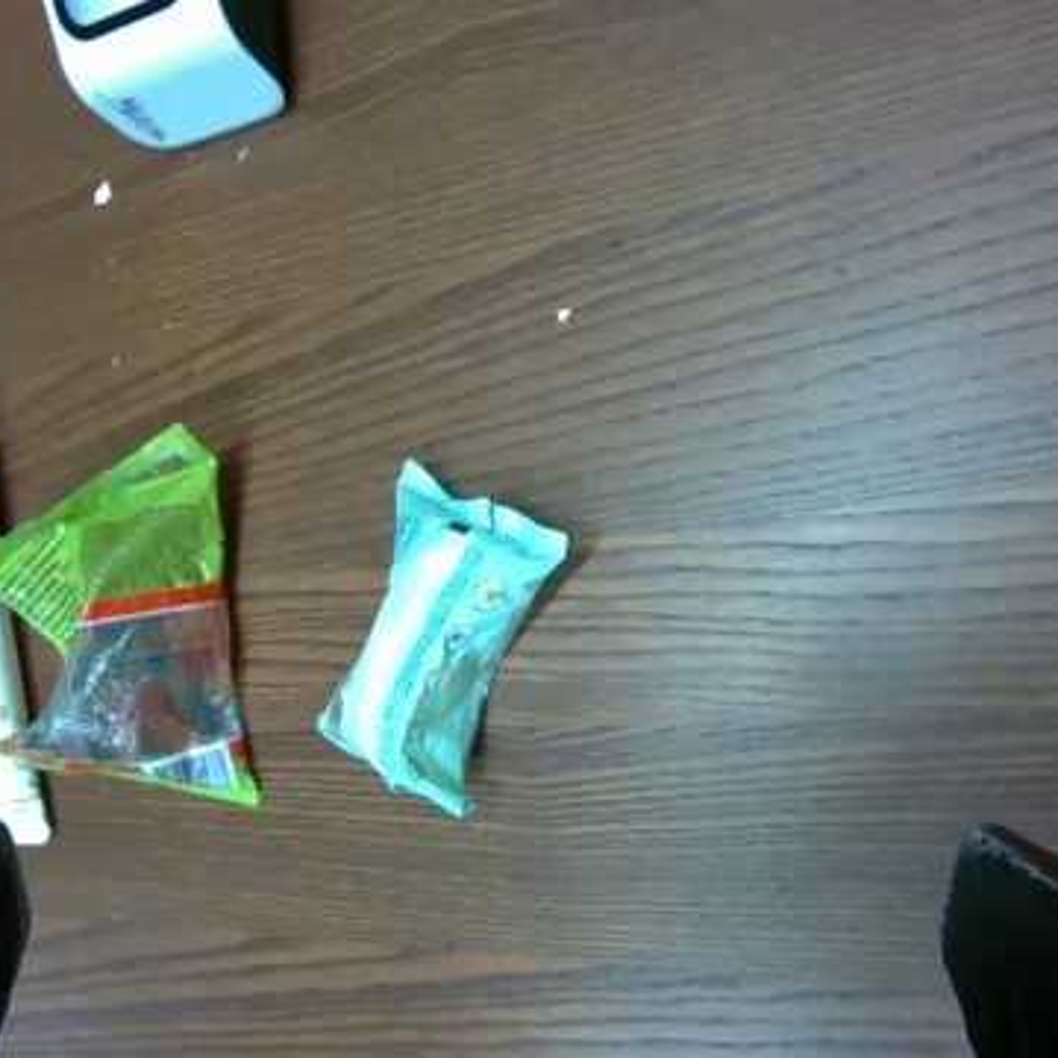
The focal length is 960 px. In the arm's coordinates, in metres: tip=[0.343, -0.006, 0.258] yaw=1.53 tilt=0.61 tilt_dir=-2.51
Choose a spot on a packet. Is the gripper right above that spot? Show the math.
Packet: at (477, 556)
Spot straight below the gripper: (786, 651)
Error right in the picture ≈ -0.106 m
Error up in the picture ≈ 0.033 m
Picture right, in the arm's axes = (cos(yaw), sin(yaw)) = (cos(1.53), sin(1.53)) = (0.041, 0.999)
Picture up, in the arm's axes = (-sin(yaw), cos(yaw)) = (-0.999, 0.041)
Move = error right × picture right + error up × picture up = -0.106 × (0.041, 0.999) + 0.033 × (-0.999, 0.041) = (-0.037, -0.105) m
New position = tip + move = (0.343, -0.006) + (-0.037, -0.105) = (0.306, -0.111) m
Length of the move = √((-0.037)² + (-0.105)²) = 0.111 m
Lined up (within 0.02 m)? 0.111 ≥ 0.02, so no
